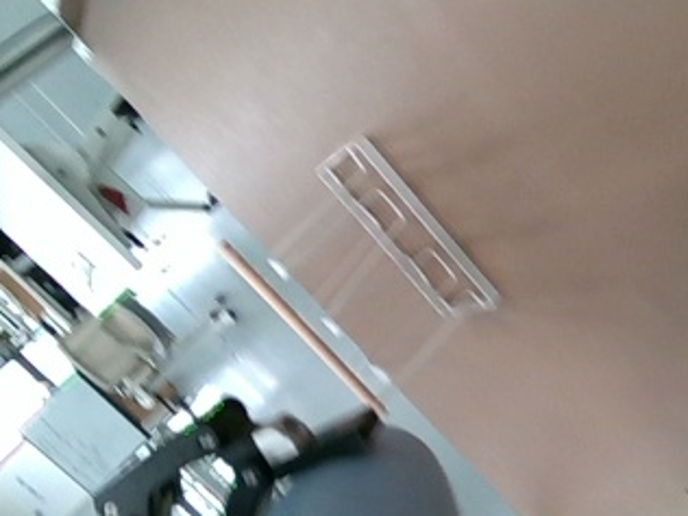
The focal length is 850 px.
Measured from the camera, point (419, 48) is 717 mm away.
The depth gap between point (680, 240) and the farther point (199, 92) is 499 mm.
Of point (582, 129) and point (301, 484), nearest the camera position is point (301, 484).
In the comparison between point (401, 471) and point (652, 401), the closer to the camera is point (401, 471).
